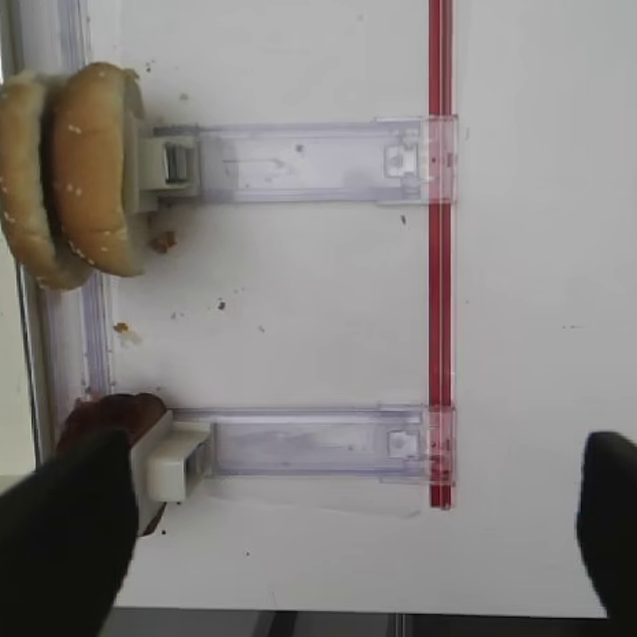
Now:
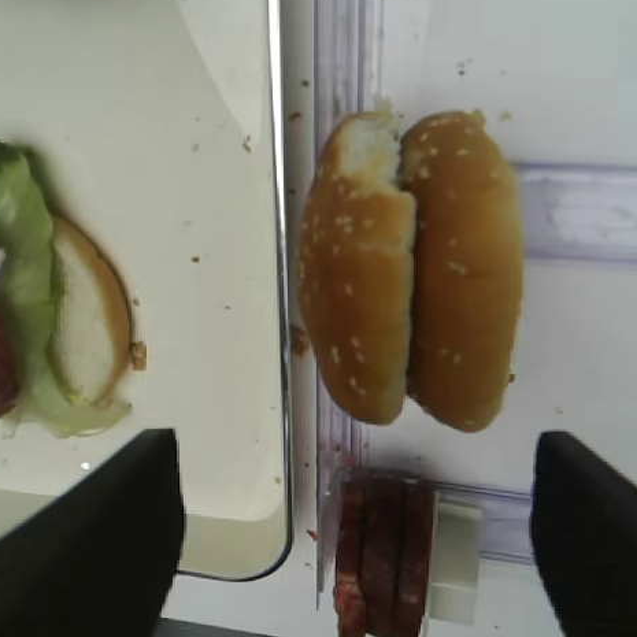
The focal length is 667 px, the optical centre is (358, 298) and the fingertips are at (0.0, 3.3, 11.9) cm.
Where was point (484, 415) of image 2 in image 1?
[114, 244]
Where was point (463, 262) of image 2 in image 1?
[78, 125]
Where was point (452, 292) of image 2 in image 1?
[72, 146]
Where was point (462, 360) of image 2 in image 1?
[82, 193]
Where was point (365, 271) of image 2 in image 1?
[2, 127]
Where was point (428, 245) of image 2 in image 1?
[57, 120]
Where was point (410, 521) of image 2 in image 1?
[128, 410]
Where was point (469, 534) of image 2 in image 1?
[192, 437]
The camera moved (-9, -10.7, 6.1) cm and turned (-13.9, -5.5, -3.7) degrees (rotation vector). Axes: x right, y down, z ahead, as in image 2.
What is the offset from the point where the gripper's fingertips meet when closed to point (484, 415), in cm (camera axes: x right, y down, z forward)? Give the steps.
In image 1: (114, 244)
Lens distortion: small
Without the rotation = (114, 244) rotated by (13.9, 5.5, 3.7) degrees = (183, 64)
Disparity in y = 64 - 415 = -351 px
Pixels from centre = 64 - 298 = -234 px
Depth = (focal length * move down - pixels from centre * move ahead) / disparity = (667 * (-10.7) - (-234) * 6.1) / (-351) = (-7136.9 - (-1427.4)) / (-351) = -5709.5 / (-351) = 16.3 cm
Right of the camera = (x - centre x) * depth / focal length = (484 - 358) * 16.3 / 667 = 3.1 cm
Down from the camera = (y - centre y) * depth / focal length = (415 - 298) * 16.3 / 667 = 2.9 cm
Offset = (right, down, depth) - fingertips = (3.1, 2.9, 16.3) - (0.0, 3.3, 11.9) = (3.1, -0.4, 4.4) cm
Between the fingers? no
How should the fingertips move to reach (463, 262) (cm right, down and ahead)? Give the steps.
In image 1: (78, 125)
Lens distortion: small
Without the rotation = (78, 125) rotated by (13.9, 5.5, 3.7) degrees = (144, -71)
Disparity in y = -71 - 262 = -333 px
Pixels from centre = -71 - 298 = -369 px
Depth = (focal length * move down - pixels from centre * move ahead) / disparity = (667 * (-10.7) - (-369) * 6.1) / (-333) = (-7136.9 - (-2250.9)) / (-333) = -4886 / (-333) = 14.7 cm
Right of the camera = (x - centre x) * depth / focal length = (463 - 358) * 14.7 / 667 = 2.3 cm
Down from the camera = (y - centre y) * depth / focal length = (262 - 298) * 14.7 / 667 = -0.8 cm
Offset = (right, down, depth) - fingertips = (2.3, -0.8, 14.7) - (0.0, 3.3, 11.9) = (2.3, -4.1, 2.8) cm
Between the fingers? no
